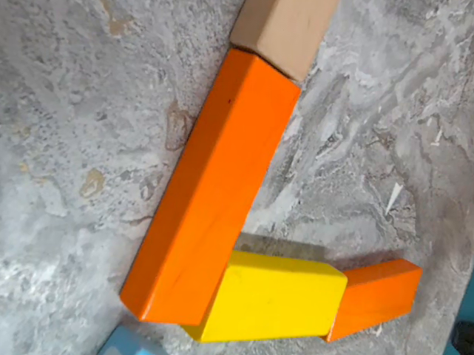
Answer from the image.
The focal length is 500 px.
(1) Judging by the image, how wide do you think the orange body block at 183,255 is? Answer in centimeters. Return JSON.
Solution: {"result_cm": 3.0}
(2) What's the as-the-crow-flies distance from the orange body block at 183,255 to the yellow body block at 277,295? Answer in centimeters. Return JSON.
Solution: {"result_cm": 5.9}
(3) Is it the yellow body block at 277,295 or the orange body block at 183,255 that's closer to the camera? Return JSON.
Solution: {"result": "orange body block"}
